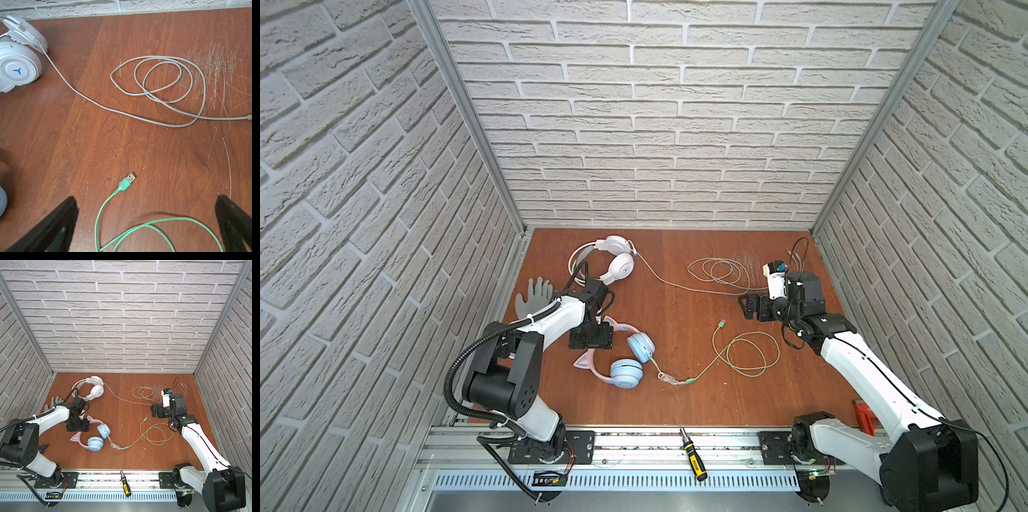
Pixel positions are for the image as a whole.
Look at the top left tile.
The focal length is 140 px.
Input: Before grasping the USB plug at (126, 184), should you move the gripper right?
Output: no
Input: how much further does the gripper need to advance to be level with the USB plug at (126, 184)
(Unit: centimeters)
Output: Approx. 11.3 centimeters.
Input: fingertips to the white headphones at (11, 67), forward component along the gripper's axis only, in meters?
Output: It's 0.290 meters.
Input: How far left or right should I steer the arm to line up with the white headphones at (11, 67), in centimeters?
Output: For the white headphones at (11, 67): 30.7 centimeters left.
